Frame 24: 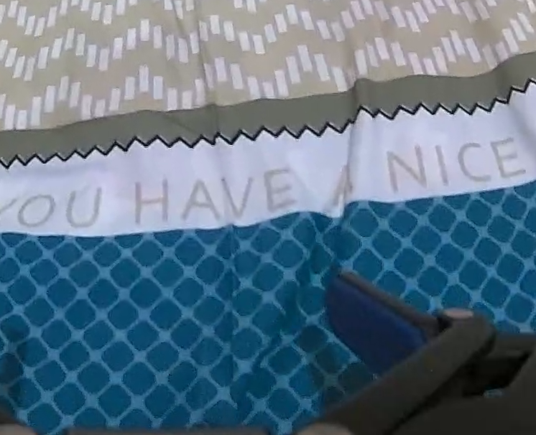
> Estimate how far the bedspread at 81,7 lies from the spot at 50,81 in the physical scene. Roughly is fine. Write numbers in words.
Five centimetres
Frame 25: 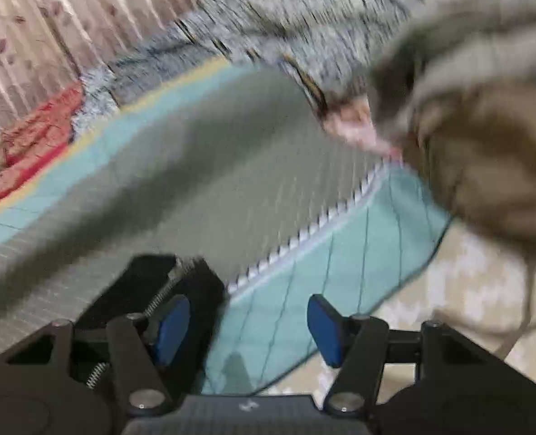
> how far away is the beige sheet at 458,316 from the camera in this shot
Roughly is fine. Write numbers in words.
Fourteen centimetres
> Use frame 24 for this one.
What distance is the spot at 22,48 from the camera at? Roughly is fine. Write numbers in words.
Twenty-four centimetres
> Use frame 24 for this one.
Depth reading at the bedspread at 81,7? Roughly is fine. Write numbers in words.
Twenty-five centimetres
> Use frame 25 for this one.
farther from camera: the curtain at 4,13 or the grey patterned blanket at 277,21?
The curtain
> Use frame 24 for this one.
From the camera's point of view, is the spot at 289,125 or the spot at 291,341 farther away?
The spot at 289,125
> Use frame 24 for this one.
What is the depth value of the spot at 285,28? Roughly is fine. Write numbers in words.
Twenty-four centimetres
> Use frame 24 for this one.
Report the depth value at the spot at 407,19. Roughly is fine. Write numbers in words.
Twenty-four centimetres
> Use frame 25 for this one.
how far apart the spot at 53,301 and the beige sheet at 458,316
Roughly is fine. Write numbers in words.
Thirty-three centimetres
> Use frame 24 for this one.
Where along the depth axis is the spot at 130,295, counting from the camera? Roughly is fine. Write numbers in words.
Eighteen centimetres
